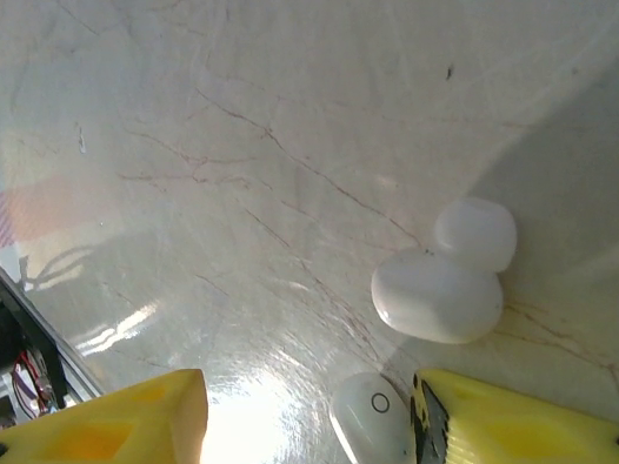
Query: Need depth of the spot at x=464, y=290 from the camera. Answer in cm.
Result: 7.0 cm
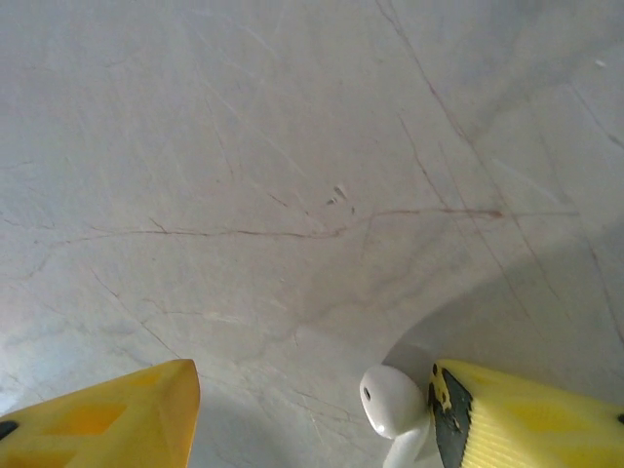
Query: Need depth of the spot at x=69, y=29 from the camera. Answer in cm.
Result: 12.3 cm
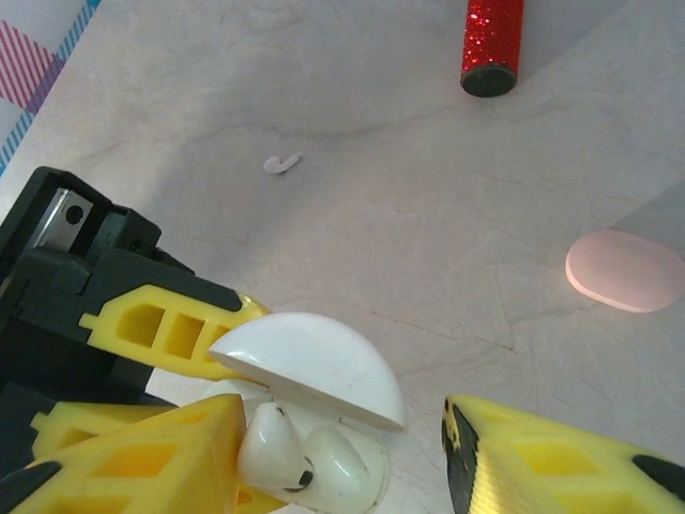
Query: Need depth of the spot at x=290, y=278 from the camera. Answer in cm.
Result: 34.8 cm
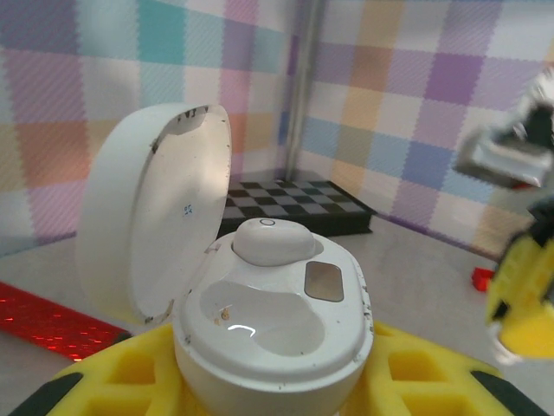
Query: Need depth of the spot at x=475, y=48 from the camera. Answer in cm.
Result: 62.4 cm
